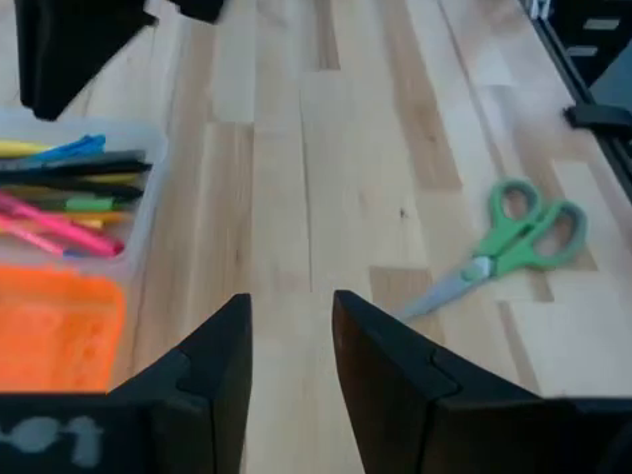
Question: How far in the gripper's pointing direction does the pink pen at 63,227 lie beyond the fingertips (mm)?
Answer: ~191 mm

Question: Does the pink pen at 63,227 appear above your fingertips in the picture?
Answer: Yes

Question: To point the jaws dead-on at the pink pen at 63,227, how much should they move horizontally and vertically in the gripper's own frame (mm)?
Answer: Left: 148 mm, down: 41 mm

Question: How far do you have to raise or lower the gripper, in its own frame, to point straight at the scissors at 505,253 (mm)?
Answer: Down: 65 mm

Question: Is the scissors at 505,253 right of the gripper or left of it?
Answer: Right

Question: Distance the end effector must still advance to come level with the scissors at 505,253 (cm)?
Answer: ~20.3 cm

